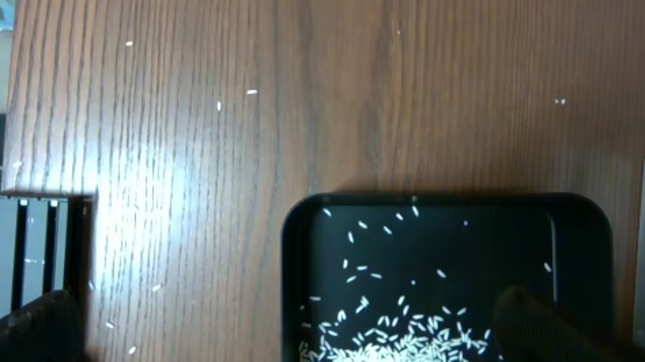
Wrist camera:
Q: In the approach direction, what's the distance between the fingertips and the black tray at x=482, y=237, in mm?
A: About 164 mm
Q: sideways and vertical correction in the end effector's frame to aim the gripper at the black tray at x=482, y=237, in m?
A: 0.127 m to the right and 0.101 m down
